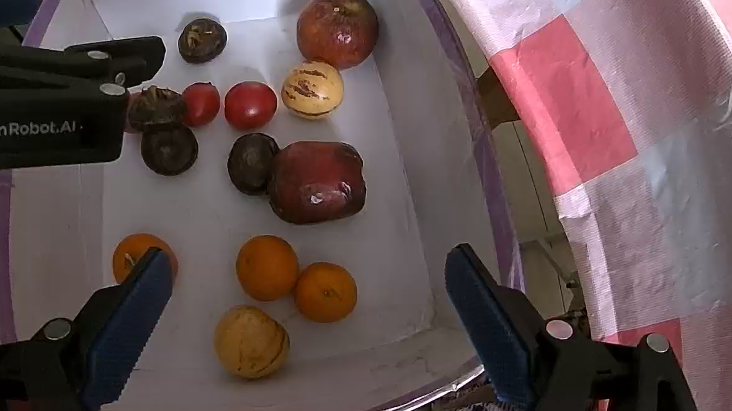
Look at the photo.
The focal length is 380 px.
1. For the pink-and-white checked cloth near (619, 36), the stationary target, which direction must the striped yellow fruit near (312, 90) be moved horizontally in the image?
right
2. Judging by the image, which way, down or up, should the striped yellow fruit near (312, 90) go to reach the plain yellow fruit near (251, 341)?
down
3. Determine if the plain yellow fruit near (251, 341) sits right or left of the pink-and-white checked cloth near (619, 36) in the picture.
left
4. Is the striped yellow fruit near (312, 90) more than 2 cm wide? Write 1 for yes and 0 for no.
1
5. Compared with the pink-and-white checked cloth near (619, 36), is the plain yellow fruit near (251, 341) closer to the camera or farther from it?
farther
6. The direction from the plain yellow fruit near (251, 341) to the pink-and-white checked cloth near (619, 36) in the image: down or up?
up
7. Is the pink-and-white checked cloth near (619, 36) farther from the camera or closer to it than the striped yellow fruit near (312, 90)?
closer
